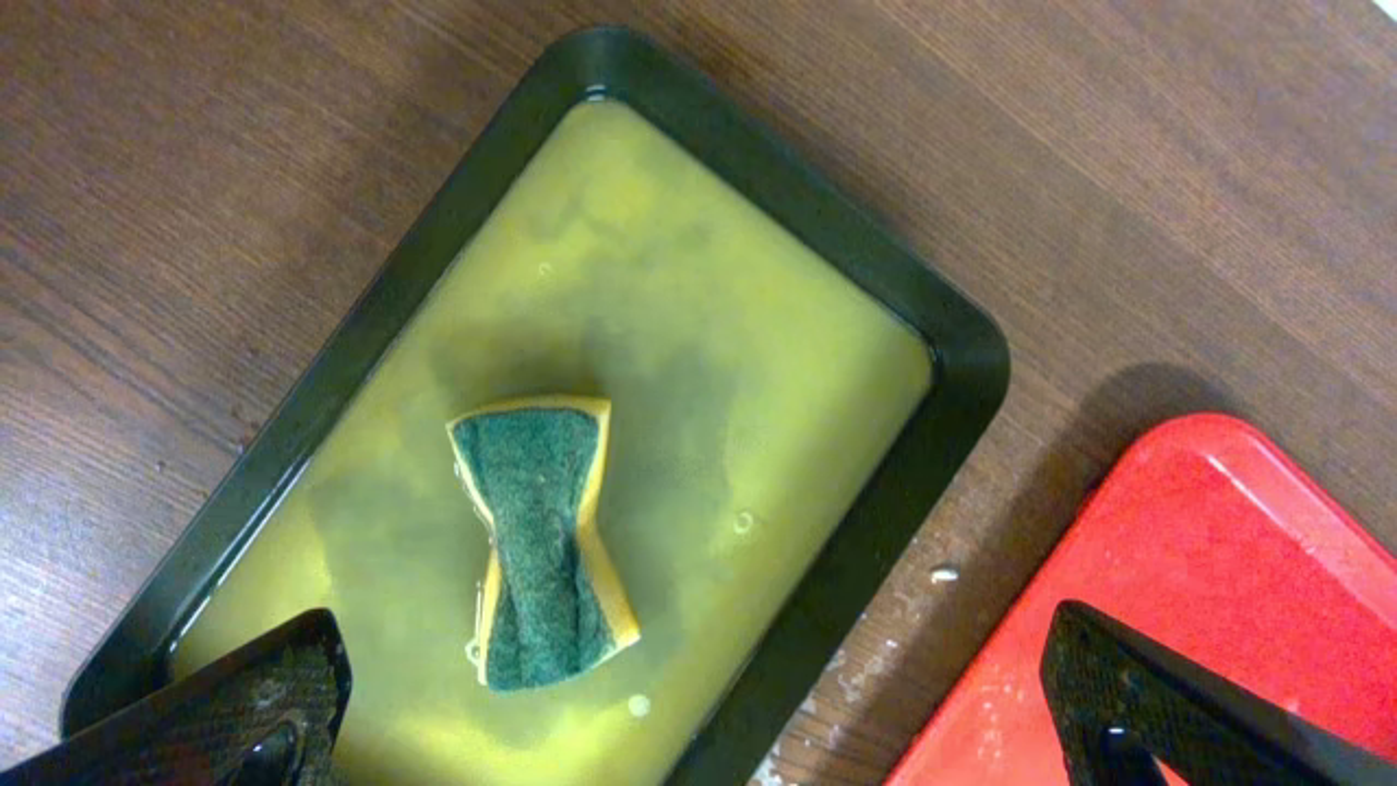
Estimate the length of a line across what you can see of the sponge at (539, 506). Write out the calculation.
True span ~ 9.2 cm
Opposite edges: (526, 401), (562, 680)
Apparent span = sqrt((562 - 526)**2 + (680 - 401)**2) = 281 px
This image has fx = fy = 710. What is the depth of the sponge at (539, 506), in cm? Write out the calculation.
Distance = focal length * true span / apparent span = 710 * 9.2 / 281 = 23.2 cm
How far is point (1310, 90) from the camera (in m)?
0.315
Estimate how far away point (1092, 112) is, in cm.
29.6
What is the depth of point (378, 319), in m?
0.225
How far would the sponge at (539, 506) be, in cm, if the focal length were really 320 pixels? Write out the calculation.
Distance = focal length * true span / apparent span = 320 * 9.2 / 281 = 10.5 cm
